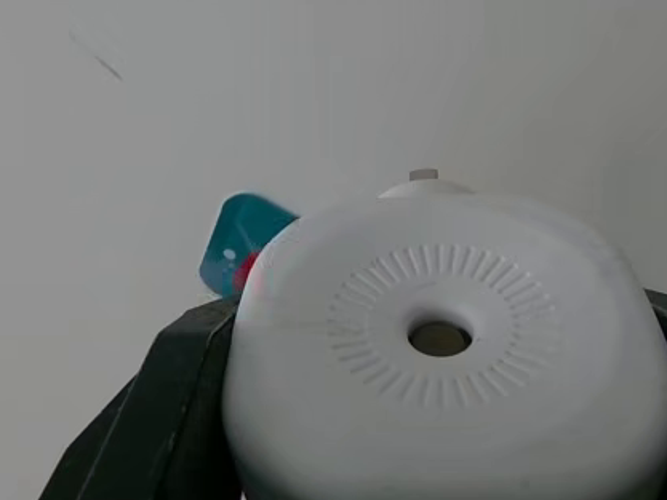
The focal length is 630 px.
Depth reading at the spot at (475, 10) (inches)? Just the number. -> 9.3
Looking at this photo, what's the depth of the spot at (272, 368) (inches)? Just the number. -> 2.9
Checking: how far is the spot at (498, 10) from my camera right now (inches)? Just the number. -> 9.2
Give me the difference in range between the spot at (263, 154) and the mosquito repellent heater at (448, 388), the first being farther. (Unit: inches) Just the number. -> 9.0
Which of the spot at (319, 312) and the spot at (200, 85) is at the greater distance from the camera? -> spot at (200, 85)
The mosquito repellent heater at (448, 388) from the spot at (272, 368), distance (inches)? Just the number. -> 0.8
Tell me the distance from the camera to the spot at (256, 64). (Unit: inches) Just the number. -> 11.0
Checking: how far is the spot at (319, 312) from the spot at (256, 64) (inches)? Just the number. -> 8.6
